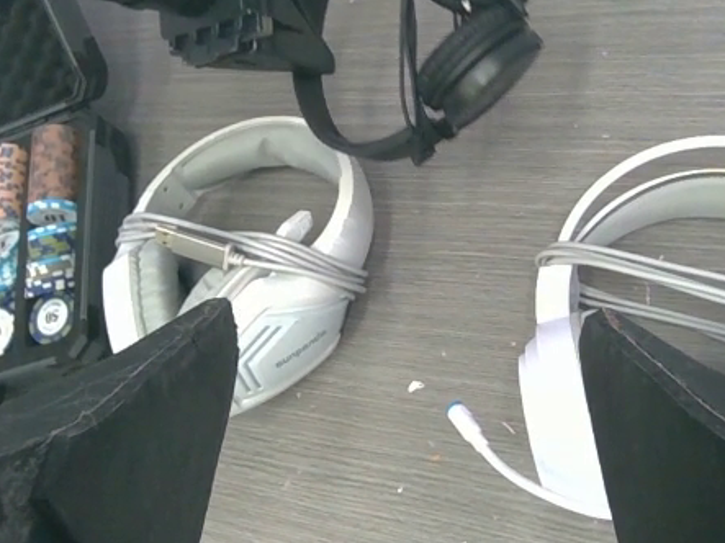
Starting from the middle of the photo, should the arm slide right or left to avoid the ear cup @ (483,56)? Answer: Left.
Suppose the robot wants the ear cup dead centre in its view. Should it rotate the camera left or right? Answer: Right.
